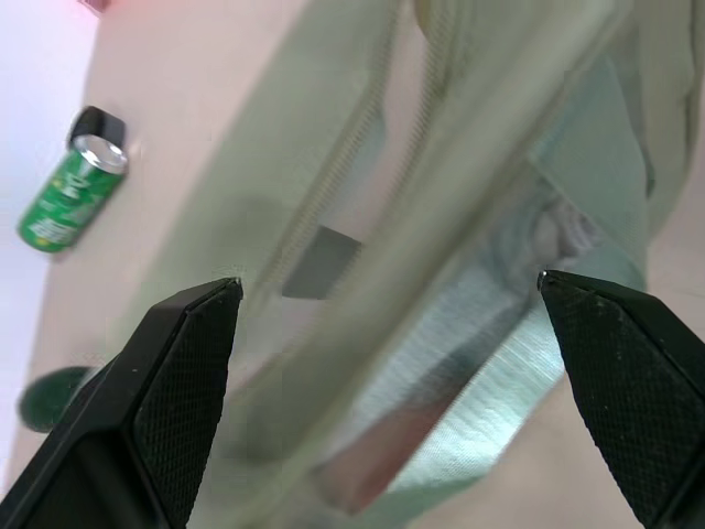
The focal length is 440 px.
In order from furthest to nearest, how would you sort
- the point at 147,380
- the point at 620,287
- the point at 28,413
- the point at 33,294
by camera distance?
the point at 33,294 → the point at 28,413 → the point at 620,287 → the point at 147,380

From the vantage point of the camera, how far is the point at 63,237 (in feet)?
1.559

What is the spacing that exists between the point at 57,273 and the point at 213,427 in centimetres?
53.8

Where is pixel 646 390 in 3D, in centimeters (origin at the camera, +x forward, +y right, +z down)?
(6.6, 4.5, 1.9)

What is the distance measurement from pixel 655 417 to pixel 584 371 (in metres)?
0.021

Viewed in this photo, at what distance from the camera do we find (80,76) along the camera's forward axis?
61.6cm

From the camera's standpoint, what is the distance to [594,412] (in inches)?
3.18

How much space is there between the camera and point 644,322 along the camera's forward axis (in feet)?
0.228

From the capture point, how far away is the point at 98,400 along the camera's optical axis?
0.191 feet

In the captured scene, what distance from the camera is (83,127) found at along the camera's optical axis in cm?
47.2

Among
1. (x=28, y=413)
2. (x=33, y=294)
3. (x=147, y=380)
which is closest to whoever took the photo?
(x=147, y=380)

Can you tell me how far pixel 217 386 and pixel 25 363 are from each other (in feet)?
1.813

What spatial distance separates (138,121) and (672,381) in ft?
1.760

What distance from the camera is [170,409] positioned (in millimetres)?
65

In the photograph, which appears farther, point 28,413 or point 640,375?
point 28,413

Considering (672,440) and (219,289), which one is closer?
(672,440)

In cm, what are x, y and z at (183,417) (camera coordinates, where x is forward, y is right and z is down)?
(6.9, -2.7, 2.4)

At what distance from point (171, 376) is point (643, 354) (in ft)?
0.237

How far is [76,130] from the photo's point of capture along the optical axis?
1.564ft

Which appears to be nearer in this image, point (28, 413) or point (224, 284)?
point (224, 284)

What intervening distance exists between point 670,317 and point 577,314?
1.8 cm

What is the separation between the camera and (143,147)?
0.460 meters

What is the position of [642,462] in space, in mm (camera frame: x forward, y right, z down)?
(67, 45, 31)
